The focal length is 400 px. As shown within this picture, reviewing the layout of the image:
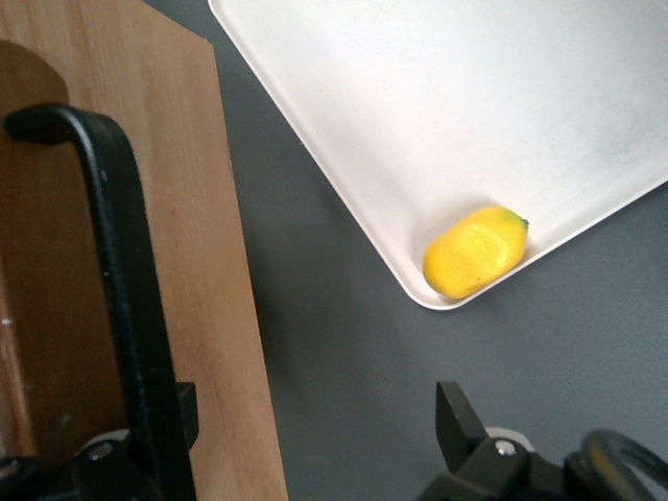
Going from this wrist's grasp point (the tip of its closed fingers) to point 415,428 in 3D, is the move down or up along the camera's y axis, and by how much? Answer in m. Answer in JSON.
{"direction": "down", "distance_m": 0.108}

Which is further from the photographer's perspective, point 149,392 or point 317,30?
point 317,30

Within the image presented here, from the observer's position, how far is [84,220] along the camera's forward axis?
0.13 metres

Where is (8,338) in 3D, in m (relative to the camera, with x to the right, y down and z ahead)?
(-0.088, 0.024, 0.107)

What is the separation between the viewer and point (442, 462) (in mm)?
358

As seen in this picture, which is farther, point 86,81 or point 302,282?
point 302,282

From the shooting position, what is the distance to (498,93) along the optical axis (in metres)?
0.30

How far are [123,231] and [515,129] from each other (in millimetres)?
290

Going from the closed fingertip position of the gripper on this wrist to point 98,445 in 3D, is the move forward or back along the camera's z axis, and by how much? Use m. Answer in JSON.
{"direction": "back", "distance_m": 0.056}

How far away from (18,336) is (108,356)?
2.8cm

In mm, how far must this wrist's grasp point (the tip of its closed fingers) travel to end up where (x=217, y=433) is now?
52

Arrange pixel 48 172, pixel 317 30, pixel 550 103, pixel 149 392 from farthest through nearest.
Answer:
1. pixel 317 30
2. pixel 550 103
3. pixel 48 172
4. pixel 149 392

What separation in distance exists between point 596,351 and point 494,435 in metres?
0.25

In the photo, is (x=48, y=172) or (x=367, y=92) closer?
(x=48, y=172)

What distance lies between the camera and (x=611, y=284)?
0.966ft

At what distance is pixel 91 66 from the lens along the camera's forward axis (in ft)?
0.48

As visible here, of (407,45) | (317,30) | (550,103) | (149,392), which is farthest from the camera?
(317,30)

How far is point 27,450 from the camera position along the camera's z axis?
0.349ft

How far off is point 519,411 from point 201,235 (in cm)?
29.1

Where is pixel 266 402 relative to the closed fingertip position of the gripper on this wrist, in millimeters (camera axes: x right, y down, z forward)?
(-28, 26, 54)

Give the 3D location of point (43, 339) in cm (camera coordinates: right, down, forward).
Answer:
(-8.5, 2.5, 11.4)

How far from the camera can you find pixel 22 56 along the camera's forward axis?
0.12 meters

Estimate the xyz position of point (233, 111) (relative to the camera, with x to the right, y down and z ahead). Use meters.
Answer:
(-0.104, -0.138, 0.396)

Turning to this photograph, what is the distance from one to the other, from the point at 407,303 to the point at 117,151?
0.930ft

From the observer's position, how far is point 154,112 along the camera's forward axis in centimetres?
17.3

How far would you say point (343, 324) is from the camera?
378 mm

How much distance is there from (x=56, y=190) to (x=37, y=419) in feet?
0.22
